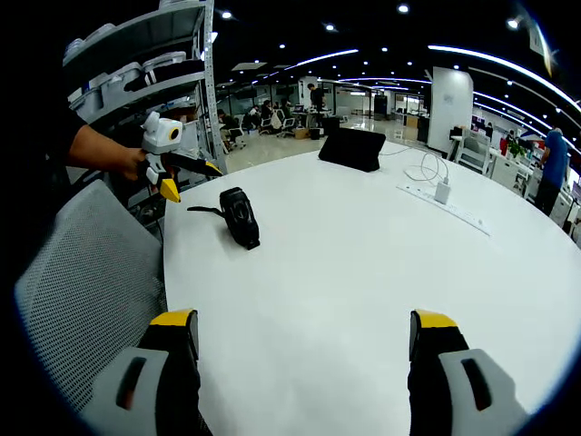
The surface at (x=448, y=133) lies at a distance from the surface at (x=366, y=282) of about 506 cm.
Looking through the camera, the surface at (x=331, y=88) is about 495 cm away.
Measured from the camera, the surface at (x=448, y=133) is 317 cm away.
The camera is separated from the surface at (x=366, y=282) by 24 cm.
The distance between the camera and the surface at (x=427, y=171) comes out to 59 cm.
